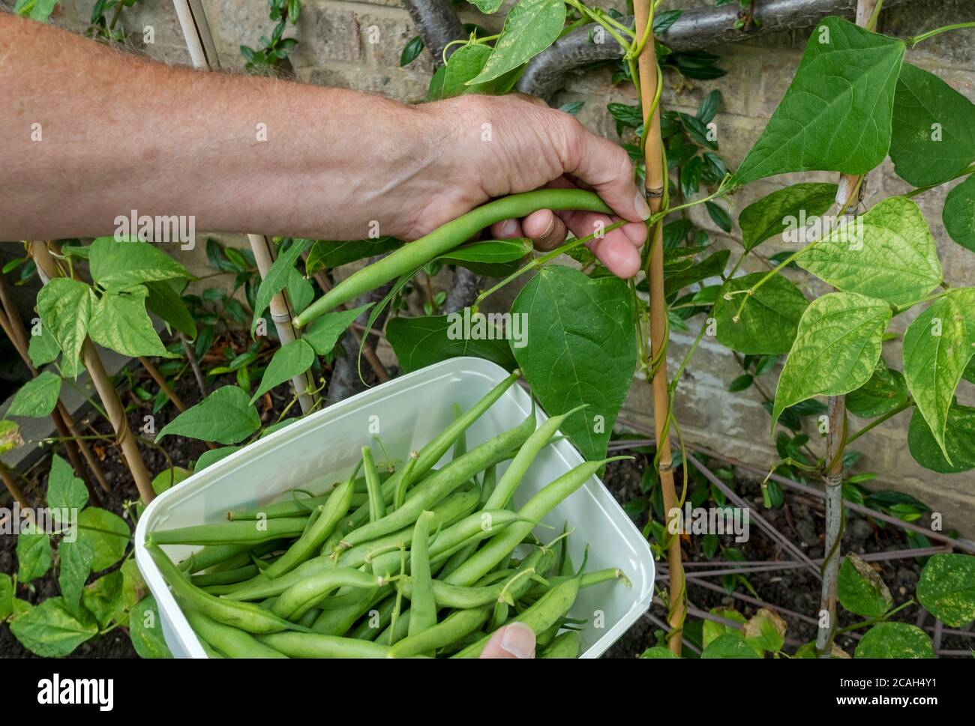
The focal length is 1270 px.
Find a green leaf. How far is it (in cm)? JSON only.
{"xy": [579, 349], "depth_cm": 59.9}
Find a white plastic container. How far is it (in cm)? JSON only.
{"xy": [400, 436], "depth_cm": 69.5}
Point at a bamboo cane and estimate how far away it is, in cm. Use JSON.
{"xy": [103, 389], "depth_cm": 76.3}
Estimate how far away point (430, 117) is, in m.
0.61
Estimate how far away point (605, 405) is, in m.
0.60
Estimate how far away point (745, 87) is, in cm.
85.7
